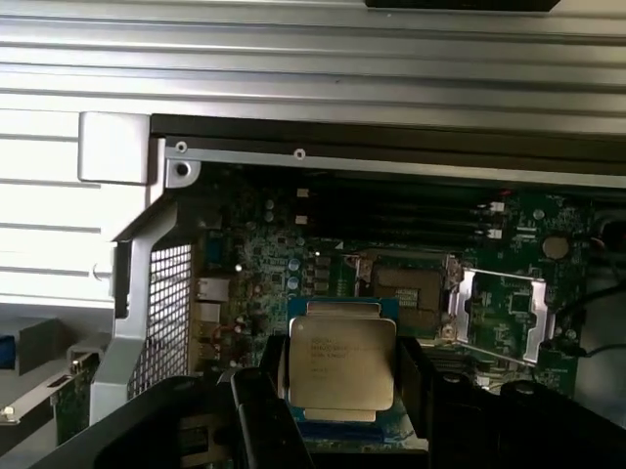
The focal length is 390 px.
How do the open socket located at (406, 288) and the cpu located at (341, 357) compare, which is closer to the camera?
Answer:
cpu
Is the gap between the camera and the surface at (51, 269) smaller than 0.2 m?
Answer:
No
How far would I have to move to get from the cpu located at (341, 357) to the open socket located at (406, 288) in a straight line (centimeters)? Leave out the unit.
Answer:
18.1
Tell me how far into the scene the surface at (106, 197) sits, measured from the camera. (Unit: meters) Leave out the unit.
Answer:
0.170
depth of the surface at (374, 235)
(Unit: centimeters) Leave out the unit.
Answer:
31.3
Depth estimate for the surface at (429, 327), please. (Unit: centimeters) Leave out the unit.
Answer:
31.2
